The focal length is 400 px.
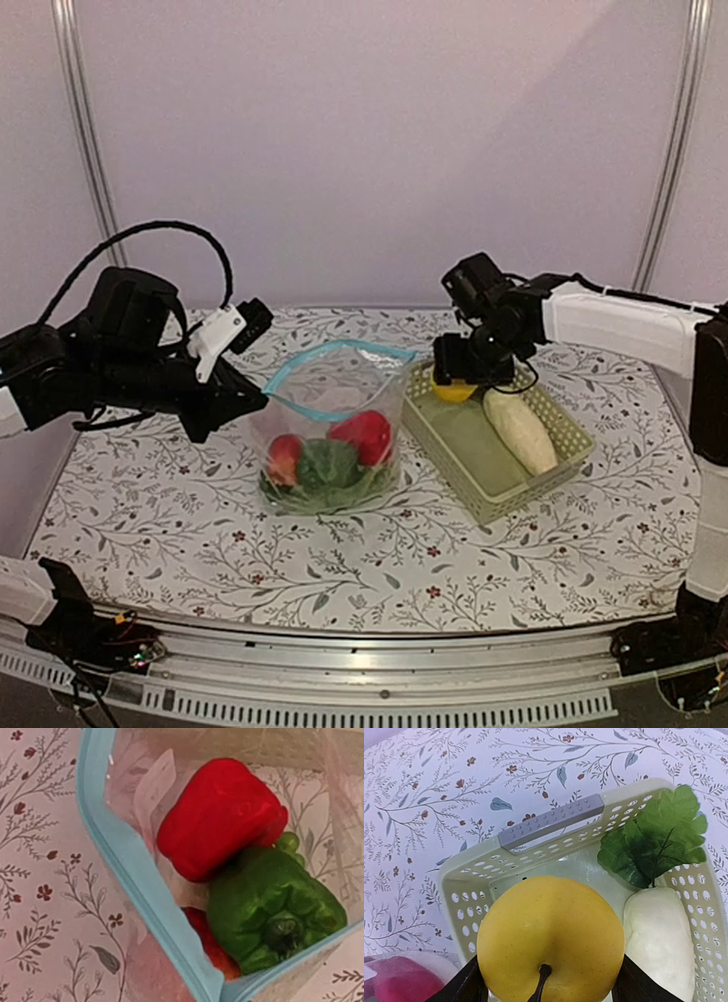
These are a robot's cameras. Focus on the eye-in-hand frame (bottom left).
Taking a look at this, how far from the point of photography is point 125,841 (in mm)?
114

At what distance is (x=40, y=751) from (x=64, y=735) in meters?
0.034

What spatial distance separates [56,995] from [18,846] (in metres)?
0.159

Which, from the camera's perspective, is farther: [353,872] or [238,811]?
[353,872]

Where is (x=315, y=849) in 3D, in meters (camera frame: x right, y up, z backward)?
(0.123, 0.013, -0.355)

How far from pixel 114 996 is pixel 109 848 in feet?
0.846

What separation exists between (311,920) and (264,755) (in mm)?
218

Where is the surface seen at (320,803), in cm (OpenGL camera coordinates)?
(13.4, 5.8, -37.1)

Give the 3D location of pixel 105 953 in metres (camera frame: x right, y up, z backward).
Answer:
(-0.069, -0.079, -0.350)

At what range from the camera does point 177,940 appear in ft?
0.316

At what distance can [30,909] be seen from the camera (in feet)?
1.226

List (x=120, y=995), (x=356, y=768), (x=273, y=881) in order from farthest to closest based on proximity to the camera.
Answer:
1. (x=356, y=768)
2. (x=120, y=995)
3. (x=273, y=881)

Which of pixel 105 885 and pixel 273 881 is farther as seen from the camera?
pixel 105 885

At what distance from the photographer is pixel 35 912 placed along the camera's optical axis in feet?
1.221

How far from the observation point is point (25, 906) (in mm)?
375

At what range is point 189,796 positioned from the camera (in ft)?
0.883

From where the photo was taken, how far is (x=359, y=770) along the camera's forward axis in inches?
14.41

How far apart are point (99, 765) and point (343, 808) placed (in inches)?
11.68

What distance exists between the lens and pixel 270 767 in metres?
0.390

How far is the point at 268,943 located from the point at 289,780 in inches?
8.73

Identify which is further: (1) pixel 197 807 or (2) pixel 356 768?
(2) pixel 356 768

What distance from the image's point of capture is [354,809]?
361 millimetres

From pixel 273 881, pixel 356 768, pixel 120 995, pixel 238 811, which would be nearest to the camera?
pixel 273 881
